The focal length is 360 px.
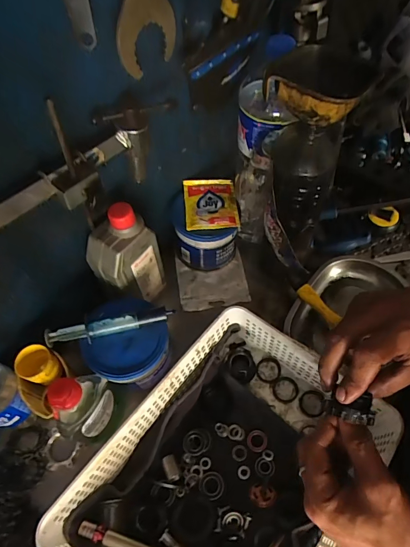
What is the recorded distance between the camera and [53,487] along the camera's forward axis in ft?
1.45

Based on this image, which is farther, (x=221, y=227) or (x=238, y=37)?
(x=221, y=227)

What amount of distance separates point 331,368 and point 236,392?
207 mm

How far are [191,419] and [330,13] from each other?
57.2 cm

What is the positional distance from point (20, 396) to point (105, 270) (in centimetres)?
17.3

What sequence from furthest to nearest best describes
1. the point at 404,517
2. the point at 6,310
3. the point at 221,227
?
the point at 221,227
the point at 6,310
the point at 404,517

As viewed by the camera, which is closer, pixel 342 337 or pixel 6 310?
pixel 342 337

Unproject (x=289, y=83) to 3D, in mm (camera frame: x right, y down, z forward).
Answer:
(78, -172, 334)

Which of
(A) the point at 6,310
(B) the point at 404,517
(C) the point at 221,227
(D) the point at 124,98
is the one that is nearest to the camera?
(B) the point at 404,517

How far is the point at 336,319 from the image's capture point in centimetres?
52.4

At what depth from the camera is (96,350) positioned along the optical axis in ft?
1.43

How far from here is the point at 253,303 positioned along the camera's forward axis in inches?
22.07

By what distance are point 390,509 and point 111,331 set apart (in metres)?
0.33

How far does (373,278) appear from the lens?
0.57m

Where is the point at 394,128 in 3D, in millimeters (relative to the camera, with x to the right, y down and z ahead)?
(359, -274, 678)

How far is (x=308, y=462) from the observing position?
0.29m

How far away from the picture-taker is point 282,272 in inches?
23.49

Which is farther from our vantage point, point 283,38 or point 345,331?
point 283,38

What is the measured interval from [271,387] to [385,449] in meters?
0.16

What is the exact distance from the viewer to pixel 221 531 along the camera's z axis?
1.300 feet

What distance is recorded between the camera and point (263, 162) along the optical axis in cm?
45.5

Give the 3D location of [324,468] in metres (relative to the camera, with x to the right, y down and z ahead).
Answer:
(0.097, 0.159, 0.283)

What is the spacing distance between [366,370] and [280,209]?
24.8 cm
